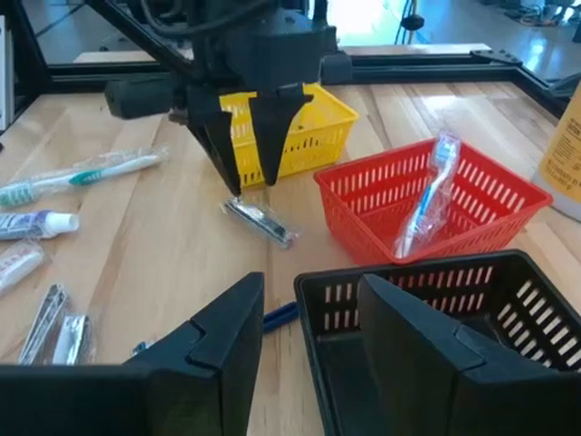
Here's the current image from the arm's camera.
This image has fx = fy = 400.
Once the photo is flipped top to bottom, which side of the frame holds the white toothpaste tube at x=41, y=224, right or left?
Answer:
Left
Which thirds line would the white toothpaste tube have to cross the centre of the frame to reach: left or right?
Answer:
Right
